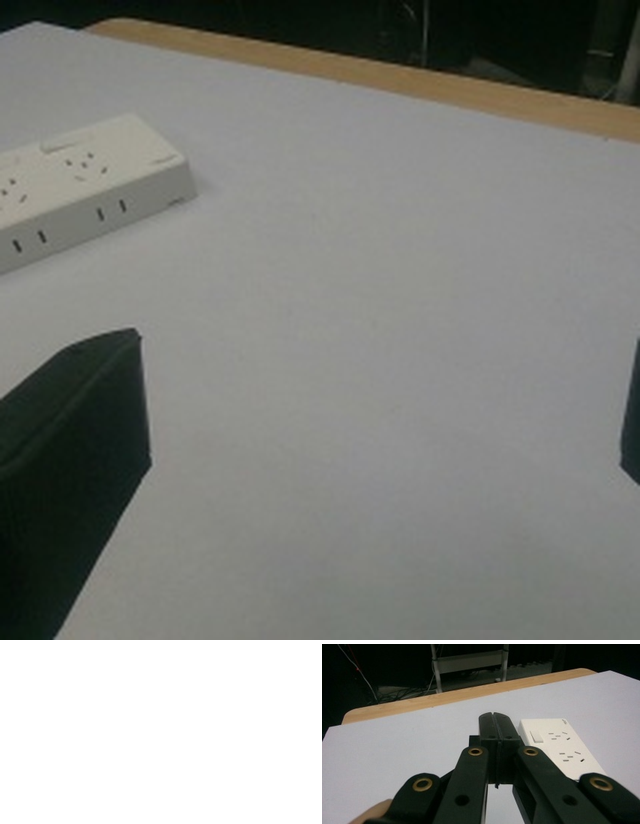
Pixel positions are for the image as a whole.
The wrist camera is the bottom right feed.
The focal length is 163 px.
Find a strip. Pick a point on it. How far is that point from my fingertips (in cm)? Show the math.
Where the fingertips would meet: pixel (495, 737), depth ≈ 11.2 cm
Strip: pixel (562, 746), depth ≈ 25.2 cm
Ahead = object depth − fingertip depth = 25.2 − 11.2 = 14.0 cm
Right of the fingertips ≈ 11.6 cm
Down from the fingertips ≈ 1.8 cm
Distance = √(ahead² + right² + down²) = √(14.0² + 11.6² + 1.8²) = 18.3 cm
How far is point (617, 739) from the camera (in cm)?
29.9
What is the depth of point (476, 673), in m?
2.311
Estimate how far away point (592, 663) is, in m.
1.152
